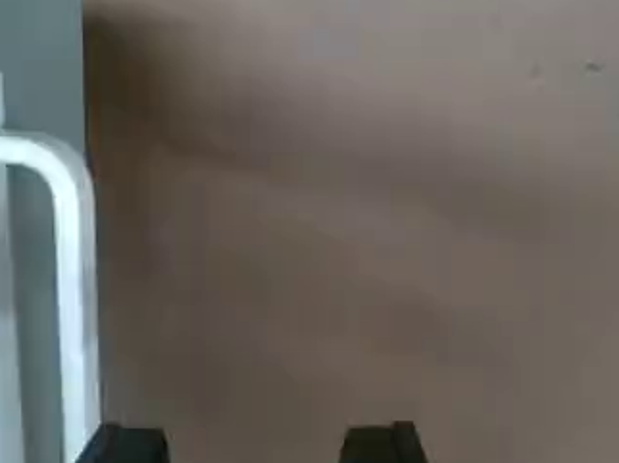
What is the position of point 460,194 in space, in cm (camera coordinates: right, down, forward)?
(9.2, -2.2, 45.4)

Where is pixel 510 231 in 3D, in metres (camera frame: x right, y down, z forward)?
(0.123, 0.000, 0.457)

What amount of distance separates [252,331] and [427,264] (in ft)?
0.402

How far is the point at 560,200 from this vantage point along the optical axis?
449 mm

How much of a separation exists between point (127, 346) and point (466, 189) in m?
0.247

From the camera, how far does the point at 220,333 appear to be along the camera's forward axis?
0.494 meters

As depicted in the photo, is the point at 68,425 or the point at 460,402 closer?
the point at 68,425

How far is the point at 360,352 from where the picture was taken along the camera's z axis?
48.8 cm

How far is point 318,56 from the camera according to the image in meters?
0.439

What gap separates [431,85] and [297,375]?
208 millimetres

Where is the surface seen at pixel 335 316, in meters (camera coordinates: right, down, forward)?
(0.017, 0.055, 0.483)

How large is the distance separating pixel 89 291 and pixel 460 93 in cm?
28.5

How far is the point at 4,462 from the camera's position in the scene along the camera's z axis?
227 mm

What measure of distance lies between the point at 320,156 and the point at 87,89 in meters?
0.150

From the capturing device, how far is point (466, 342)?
48.0 centimetres

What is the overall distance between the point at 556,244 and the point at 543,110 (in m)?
0.083

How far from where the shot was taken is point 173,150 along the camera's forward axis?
18.21 inches

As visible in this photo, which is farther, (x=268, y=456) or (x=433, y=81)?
(x=268, y=456)

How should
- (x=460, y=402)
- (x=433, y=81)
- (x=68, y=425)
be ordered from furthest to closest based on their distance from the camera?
(x=460, y=402) > (x=433, y=81) > (x=68, y=425)

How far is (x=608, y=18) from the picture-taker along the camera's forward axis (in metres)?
0.419

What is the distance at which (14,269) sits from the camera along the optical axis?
0.226 metres

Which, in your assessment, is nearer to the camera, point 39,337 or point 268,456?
point 39,337

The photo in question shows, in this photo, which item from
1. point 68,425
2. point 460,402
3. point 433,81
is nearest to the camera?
point 68,425
